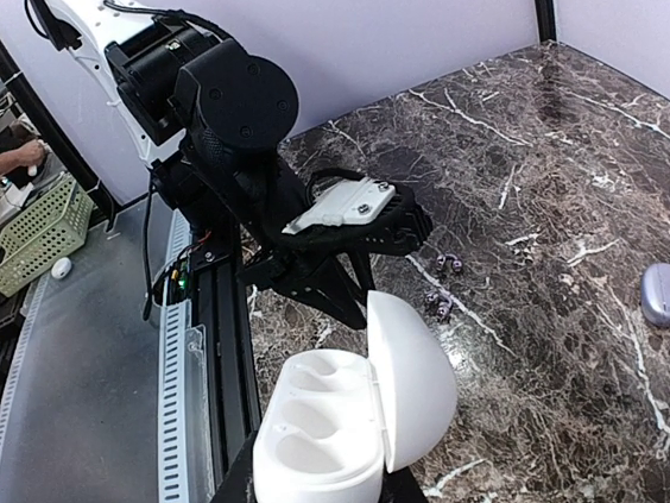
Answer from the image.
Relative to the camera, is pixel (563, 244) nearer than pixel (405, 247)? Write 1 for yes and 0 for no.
0
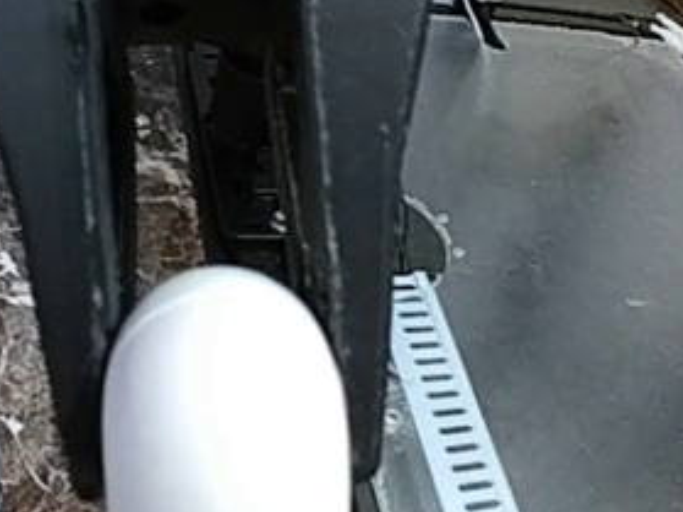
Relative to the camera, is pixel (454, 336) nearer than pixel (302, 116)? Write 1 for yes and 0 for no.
0
